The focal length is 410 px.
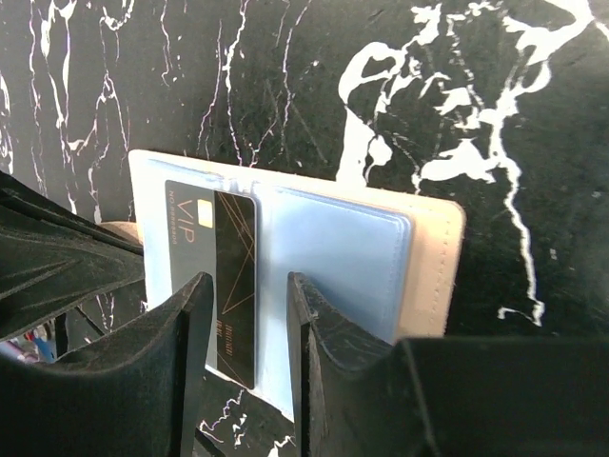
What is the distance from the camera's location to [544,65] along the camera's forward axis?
0.100m

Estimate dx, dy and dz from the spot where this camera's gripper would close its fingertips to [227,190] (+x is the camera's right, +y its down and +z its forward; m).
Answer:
(-0.010, -0.034, 0.014)

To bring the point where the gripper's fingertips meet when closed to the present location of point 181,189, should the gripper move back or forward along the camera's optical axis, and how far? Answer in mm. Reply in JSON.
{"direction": "forward", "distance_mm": 28}

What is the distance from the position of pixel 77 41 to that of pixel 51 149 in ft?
0.276

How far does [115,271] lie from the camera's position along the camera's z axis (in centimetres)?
19.9

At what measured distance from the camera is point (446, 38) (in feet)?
0.364

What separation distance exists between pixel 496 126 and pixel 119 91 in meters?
0.176

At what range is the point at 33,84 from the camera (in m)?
0.258

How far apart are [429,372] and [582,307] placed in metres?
0.095

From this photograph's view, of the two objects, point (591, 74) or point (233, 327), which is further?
point (233, 327)

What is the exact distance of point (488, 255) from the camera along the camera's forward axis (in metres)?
0.118

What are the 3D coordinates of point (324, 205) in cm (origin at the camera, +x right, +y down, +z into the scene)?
(0.6, -0.8, 14.0)

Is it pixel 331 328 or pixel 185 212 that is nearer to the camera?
pixel 331 328

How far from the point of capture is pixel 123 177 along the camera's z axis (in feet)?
0.717

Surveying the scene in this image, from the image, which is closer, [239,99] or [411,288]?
[411,288]

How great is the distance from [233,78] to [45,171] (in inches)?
7.83

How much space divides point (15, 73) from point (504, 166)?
31.2cm

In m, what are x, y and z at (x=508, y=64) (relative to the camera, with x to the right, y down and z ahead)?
(0.049, -0.040, 0.104)

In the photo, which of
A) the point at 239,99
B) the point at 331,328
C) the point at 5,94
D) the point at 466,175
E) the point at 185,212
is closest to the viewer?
the point at 331,328

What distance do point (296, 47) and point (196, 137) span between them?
6.2 centimetres

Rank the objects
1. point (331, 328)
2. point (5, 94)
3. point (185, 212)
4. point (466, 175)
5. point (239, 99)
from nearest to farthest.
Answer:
1. point (331, 328)
2. point (466, 175)
3. point (239, 99)
4. point (185, 212)
5. point (5, 94)

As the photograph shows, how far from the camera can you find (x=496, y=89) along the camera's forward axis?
10.7 cm

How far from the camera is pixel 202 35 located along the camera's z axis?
16.1cm

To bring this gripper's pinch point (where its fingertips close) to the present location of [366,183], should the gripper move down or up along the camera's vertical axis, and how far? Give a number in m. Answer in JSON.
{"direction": "up", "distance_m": 0.034}

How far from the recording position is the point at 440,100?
11.5 cm

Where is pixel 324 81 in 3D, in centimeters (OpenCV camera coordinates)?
(0.6, -4.7, 13.4)

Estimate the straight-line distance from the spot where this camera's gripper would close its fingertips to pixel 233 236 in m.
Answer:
0.024
